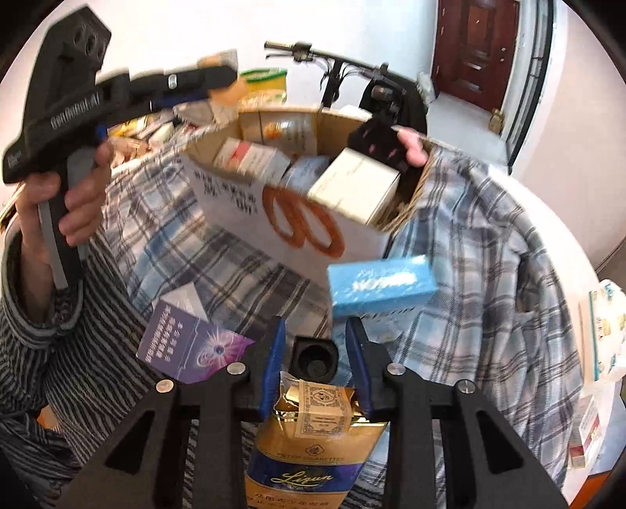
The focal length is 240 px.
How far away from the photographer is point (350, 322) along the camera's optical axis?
4.44 inches

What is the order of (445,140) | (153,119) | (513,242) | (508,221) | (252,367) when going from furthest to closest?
1. (445,140)
2. (153,119)
3. (508,221)
4. (513,242)
5. (252,367)

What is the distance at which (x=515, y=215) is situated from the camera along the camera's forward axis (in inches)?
8.70

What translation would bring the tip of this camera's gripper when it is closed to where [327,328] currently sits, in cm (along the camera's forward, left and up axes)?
(6.5, -1.1, -1.8)

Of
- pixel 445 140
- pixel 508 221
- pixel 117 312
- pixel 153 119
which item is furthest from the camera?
pixel 445 140

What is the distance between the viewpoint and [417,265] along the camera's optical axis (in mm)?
120

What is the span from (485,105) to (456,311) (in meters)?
4.009

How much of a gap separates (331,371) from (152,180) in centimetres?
34.3

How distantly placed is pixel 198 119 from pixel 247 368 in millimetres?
562

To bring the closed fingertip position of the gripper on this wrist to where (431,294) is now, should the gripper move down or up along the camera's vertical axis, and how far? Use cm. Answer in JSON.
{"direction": "up", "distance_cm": 2.0}

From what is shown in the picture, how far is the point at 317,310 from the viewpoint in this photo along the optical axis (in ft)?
0.667

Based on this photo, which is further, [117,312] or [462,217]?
[462,217]

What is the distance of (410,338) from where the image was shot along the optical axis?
0.183m

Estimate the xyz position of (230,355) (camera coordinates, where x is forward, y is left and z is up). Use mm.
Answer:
(142, 53, -61)

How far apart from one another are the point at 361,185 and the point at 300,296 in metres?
0.112

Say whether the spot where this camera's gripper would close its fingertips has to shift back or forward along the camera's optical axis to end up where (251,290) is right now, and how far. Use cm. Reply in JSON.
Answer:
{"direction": "forward", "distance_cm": 8.4}

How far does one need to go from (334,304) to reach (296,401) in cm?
4.8

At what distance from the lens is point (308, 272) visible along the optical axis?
0.655 ft

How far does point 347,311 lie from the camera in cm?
11.6

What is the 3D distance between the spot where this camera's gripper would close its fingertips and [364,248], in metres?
0.053

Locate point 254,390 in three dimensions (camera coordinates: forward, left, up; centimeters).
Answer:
(7.1, 2.0, -4.3)

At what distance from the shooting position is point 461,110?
7.728 feet

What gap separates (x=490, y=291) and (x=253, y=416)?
9.10 inches

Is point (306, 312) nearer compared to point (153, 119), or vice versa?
point (306, 312)

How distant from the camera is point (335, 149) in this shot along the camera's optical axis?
0.241 meters

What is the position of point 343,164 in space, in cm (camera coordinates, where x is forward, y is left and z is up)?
(15.0, -2.1, 6.5)
